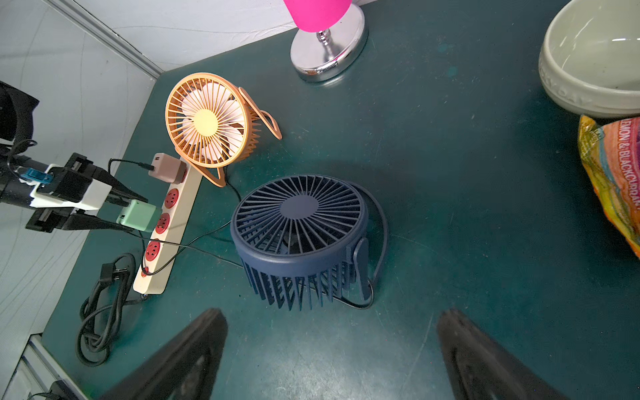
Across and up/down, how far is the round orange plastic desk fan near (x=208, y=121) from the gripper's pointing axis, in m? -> To line the gripper up with the round orange plastic desk fan near (x=208, y=121) in its own frame, it should move 0.188 m left and 0.027 m up.
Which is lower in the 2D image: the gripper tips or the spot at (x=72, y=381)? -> The spot at (x=72, y=381) is lower in the 2D image.
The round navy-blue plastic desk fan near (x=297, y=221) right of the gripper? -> no
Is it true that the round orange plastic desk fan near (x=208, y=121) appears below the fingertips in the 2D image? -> No.
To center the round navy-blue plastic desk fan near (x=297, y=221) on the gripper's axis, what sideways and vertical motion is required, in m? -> The in-plane displacement from the gripper axis to the round navy-blue plastic desk fan near (x=297, y=221) amounts to 0.028 m left and 0.024 m down.
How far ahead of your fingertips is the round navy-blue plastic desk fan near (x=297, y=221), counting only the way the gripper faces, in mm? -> The round navy-blue plastic desk fan near (x=297, y=221) is 113 mm ahead.
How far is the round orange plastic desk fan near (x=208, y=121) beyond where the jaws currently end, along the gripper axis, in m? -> Roughly 0.300 m ahead of the tips.
